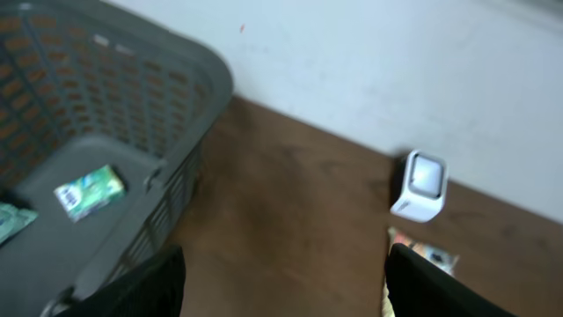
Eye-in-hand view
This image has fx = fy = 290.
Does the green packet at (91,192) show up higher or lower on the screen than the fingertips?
Higher
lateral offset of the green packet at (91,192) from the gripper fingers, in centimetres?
Left: 28.0 cm
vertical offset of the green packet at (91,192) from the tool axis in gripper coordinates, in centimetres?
Down: 15.3 cm
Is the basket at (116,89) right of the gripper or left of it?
Left
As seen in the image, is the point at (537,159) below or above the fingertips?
Above
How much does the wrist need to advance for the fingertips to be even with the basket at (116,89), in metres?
0.324 m
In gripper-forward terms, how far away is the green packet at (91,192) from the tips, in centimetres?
27.7 cm
